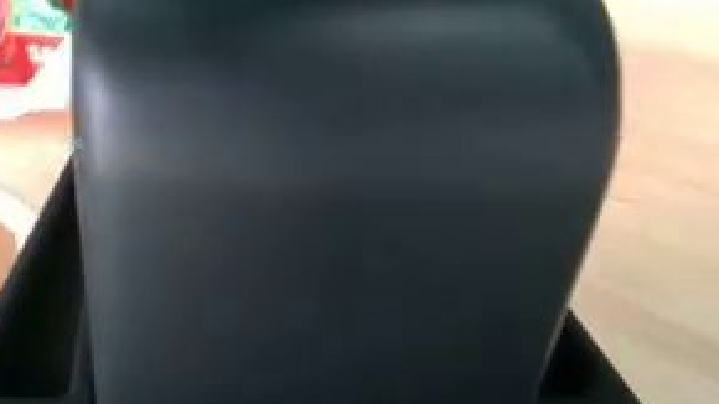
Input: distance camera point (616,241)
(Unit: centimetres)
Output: 38.1 centimetres.
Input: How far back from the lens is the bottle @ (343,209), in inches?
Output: 2.3 inches.
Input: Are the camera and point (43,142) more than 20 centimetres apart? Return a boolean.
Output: True
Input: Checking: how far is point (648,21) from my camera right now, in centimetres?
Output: 64.3 centimetres.
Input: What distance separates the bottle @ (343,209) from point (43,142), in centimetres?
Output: 41.6 centimetres.
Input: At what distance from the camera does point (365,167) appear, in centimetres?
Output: 5.6 centimetres.
